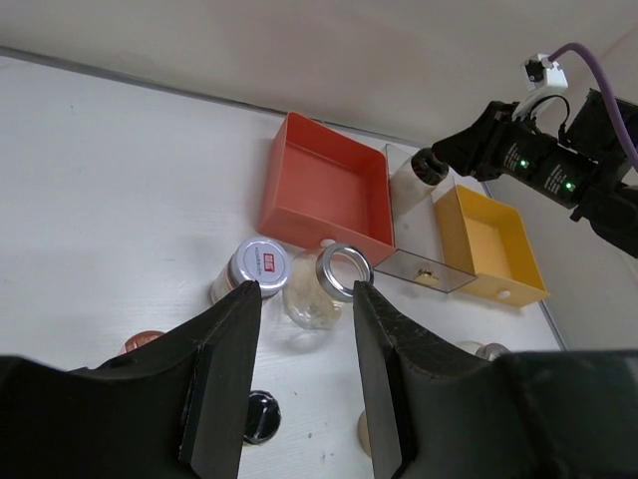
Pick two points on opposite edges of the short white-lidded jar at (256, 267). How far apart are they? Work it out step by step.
Actual size ≈ 7.3 cm
Edges: (221, 271), (290, 264)
Size in pixels = √((290 - 221)² + (271 - 264)²) = 69 px
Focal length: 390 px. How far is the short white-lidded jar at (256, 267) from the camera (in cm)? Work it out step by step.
Distance from the camera = focal length · actual size / size in pixels = 390 · 7.3 / 69 = 41.3 cm
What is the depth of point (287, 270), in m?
0.405
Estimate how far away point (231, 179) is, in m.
0.548
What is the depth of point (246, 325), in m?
0.119
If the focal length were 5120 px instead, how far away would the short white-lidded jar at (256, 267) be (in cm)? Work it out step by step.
Distance from the camera = focal length · actual size / size in pixels = 5120 · 7.3 / 69 = 541.7 cm
